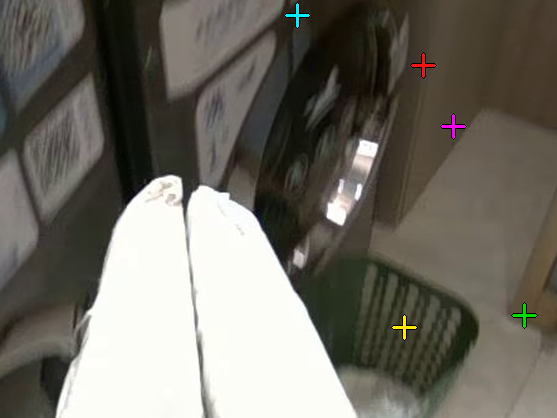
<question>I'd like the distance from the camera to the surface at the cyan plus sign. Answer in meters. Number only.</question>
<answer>1.07</answer>
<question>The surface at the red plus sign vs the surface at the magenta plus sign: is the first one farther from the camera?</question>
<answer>no</answer>
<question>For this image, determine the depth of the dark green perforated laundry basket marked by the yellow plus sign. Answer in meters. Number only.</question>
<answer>1.47</answer>
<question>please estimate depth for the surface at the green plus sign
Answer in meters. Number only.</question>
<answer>1.72</answer>
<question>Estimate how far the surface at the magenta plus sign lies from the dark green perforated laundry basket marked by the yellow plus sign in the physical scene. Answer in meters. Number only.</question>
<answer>0.69</answer>
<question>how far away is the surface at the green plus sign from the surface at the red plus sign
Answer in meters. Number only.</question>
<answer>0.53</answer>
